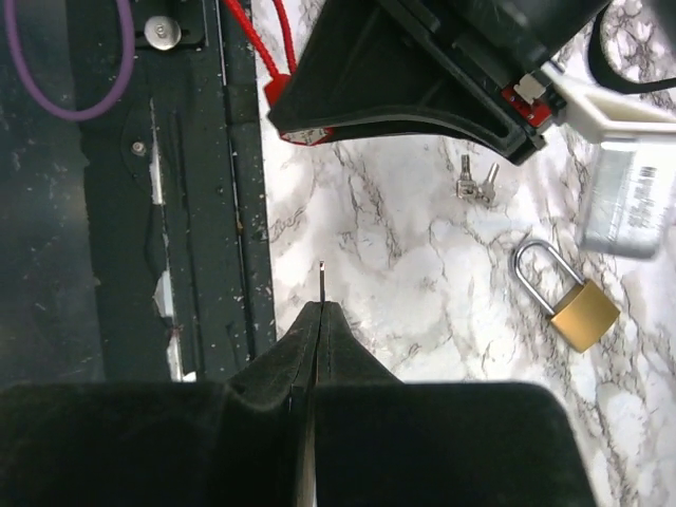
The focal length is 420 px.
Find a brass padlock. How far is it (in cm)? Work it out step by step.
Location: (585, 314)
Opposite edges: (519, 245), (602, 335)
Size in the image = √((602 - 519)² + (335 - 245)²) = 122 px
True size ≈ 11.6 cm
Depth = focal length × true size / size in the image = 420 × 11.6 / 122 = 39.9 cm
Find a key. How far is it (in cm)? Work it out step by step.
Location: (466, 185)
Opposite edges: (466, 155), (466, 198)
Size in the image = 198 - 155 = 43 px
True size ≈ 4.0 cm
Depth = focal length × true size / size in the image = 420 × 4.0 / 43 = 39.1 cm
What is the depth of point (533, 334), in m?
0.395
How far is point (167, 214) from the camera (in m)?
0.357
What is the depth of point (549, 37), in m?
0.157
